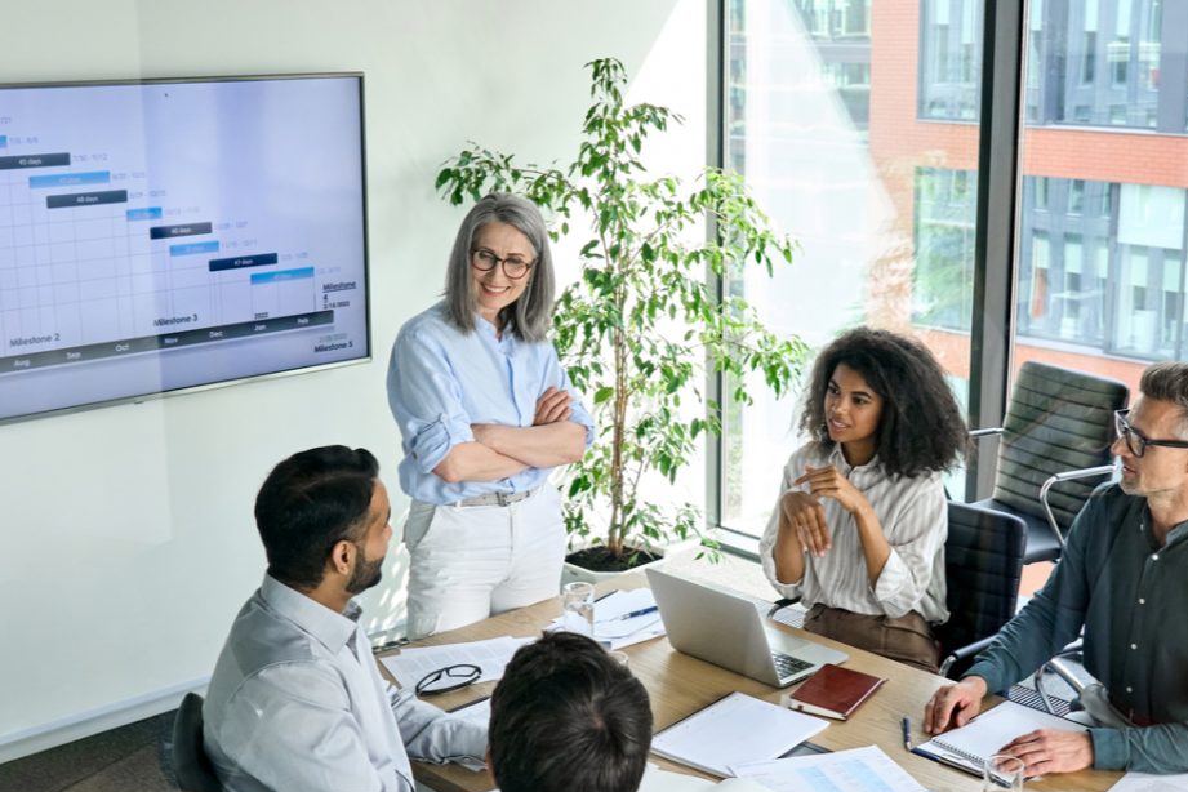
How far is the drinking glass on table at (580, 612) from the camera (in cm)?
309.2
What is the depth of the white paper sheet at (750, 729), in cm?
269.7
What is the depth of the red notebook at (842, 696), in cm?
286.7
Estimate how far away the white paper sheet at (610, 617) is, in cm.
324.3
